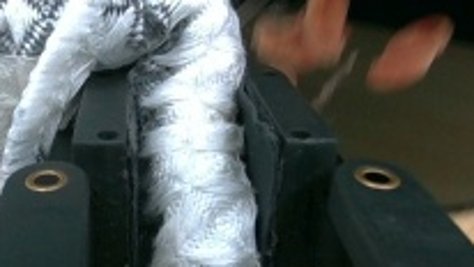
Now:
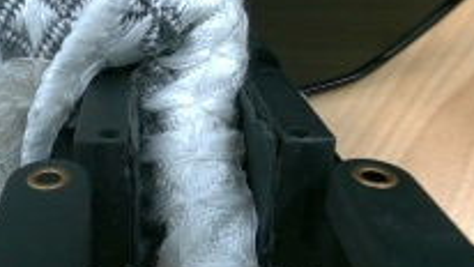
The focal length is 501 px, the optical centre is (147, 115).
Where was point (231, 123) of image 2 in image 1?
moved
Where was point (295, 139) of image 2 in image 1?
on the gripper
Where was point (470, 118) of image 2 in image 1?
out of view
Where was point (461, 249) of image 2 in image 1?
on the gripper
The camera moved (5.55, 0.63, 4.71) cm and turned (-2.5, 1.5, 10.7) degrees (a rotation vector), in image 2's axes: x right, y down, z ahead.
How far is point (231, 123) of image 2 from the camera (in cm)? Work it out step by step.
Match in image 1: it moved, so can't triangulate
Depth by eye ≈ 9.8 cm
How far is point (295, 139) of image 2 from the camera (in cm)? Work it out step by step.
Match in image 1: it moves with the camera, so can't triangulate
Depth by eye ≈ 8.0 cm
